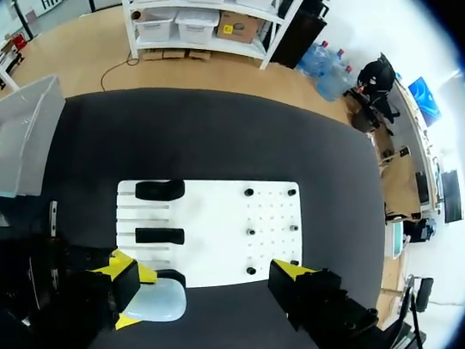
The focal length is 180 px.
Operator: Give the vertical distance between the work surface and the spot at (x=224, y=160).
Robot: Its height is 0.0 centimetres.
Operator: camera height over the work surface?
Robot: It's 26.7 centimetres up.
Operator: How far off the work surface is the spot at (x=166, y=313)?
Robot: Its height is 15.0 centimetres.
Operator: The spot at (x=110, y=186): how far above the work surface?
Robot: It's 0.0 centimetres up.
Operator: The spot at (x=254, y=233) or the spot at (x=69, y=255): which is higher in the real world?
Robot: The spot at (x=69, y=255) is higher.
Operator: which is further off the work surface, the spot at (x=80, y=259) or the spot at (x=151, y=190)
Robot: It's the spot at (x=80, y=259).
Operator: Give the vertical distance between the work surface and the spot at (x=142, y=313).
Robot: Its height is 15.0 centimetres.
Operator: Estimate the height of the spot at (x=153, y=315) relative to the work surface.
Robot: It's 15.0 centimetres up.
